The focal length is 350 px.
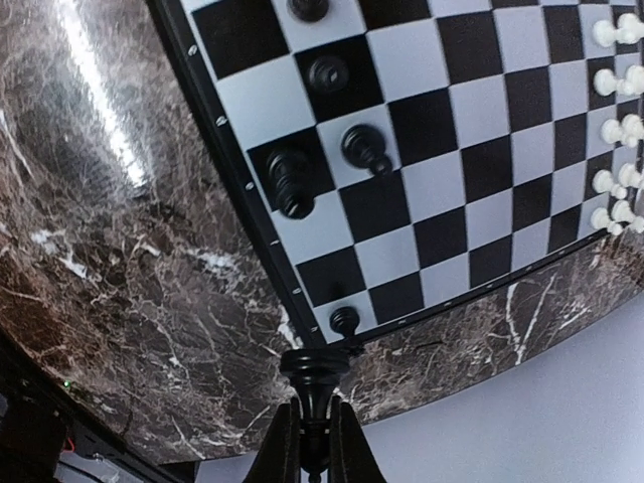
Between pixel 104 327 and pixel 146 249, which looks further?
pixel 104 327

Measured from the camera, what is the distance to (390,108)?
0.138 metres

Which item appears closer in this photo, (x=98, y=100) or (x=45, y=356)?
(x=98, y=100)

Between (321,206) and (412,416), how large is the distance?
0.306 meters

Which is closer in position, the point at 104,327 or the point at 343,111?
the point at 343,111

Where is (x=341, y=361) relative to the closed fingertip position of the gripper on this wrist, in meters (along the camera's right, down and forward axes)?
(0.008, -0.017, 0.002)

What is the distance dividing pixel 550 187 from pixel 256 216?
171 mm

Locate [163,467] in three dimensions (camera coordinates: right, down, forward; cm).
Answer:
(-17.4, 26.3, 31.8)

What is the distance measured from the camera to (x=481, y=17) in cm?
11.9

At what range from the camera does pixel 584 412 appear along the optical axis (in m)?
0.274

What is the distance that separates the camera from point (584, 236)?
0.198 metres

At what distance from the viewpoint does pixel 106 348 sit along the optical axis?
0.209 meters

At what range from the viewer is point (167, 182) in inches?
6.23

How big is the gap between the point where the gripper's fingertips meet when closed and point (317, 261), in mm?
91

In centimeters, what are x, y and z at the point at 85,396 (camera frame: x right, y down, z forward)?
(-19.9, 13.5, 23.5)

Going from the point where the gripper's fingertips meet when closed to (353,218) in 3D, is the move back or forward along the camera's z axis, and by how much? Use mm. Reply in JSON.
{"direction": "forward", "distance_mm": 70}

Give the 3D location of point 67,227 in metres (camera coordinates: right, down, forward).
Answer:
(-0.138, -0.008, 0.161)

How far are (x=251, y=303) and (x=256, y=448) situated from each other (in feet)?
0.649

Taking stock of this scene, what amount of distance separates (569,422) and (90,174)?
0.481m

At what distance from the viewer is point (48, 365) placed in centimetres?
21.3

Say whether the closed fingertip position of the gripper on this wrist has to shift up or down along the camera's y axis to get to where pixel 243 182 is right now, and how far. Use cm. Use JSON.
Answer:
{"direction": "up", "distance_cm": 7.8}

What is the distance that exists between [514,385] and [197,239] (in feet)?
1.235

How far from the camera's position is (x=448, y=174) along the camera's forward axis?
158 millimetres

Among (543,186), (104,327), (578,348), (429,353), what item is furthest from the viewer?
(578,348)

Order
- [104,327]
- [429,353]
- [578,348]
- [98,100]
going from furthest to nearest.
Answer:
[578,348] → [429,353] → [104,327] → [98,100]

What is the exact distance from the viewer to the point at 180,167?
0.510ft

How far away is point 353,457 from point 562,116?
19.3 centimetres
